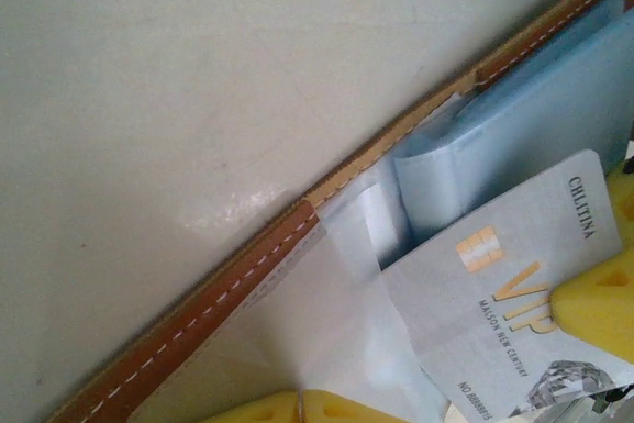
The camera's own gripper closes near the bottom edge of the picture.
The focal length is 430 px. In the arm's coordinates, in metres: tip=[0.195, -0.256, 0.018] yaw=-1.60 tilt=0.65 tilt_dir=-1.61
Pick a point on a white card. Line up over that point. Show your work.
White card: pixel (470, 293)
Going straight down, the gripper lands at: (286, 400)
Gap right in the picture ≈ 0.041 m
Gap up in the picture ≈ 0.019 m
Picture right, in the arm's axes = (cos(yaw), sin(yaw)) = (cos(-1.60), sin(-1.60)) = (-0.029, -1.000)
Picture up, in the arm's axes = (-sin(yaw), cos(yaw)) = (1.000, -0.029)
Move = gap right × picture right + gap up × picture up = 0.041 × (-0.029, -1.000) + 0.019 × (1.000, -0.029) = (0.018, -0.042) m
New position = tip + move = (0.195, -0.256) + (0.018, -0.042) = (0.213, -0.298) m
Length of the move = √(0.018² + (-0.042)²) = 0.046 m
Lined up before the move (within 0.02 m)? 0.046 ≥ 0.02, so no
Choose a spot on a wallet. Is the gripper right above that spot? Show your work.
Wallet: pixel (297, 313)
Going straight down, the gripper lands at: (286, 400)
Gap right in the picture ≈ 0.002 m
Gap up in the picture ≈ 0.023 m
Picture right, in the arm's axes = (cos(yaw), sin(yaw)) = (cos(-1.60), sin(-1.60)) = (-0.029, -1.000)
Picture up, in the arm's axes = (-sin(yaw), cos(yaw)) = (1.000, -0.029)
Move = gap right × picture right + gap up × picture up = 0.002 × (-0.029, -1.000) + 0.023 × (1.000, -0.029) = (0.023, -0.003) m
New position = tip + move = (0.195, -0.256) + (0.023, -0.003) = (0.218, -0.259) m
Length of the move = √(0.023² + (-0.003)²) = 0.023 m
Lined up (within 0.02 m)? 0.023 ≥ 0.02, so no
